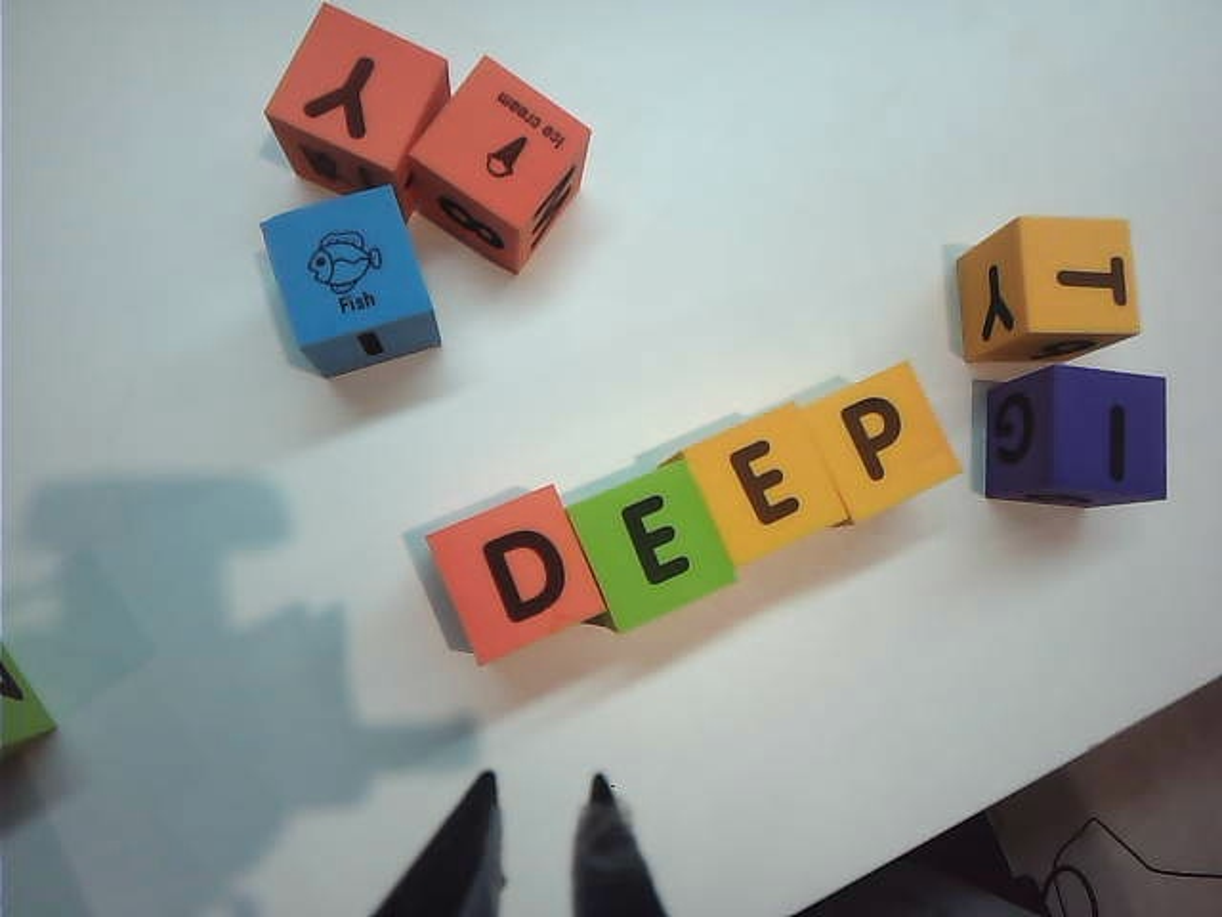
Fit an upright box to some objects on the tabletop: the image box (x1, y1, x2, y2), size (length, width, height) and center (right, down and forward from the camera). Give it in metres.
- blue letter block: [262, 185, 441, 376]; [0.054, 0.049, 0.051]; [-0.099, -0.065, 0.344] m
- red letter block: [411, 57, 590, 273]; [0.056, 0.055, 0.051]; [-0.044, -0.113, 0.357] m
- blue letter block: [985, 365, 1167, 506]; [0.055, 0.052, 0.050]; [0.197, -0.006, 0.374] m
- yellow letter block: [959, 216, 1140, 361]; [0.054, 0.054, 0.050]; [0.189, -0.070, 0.382] m

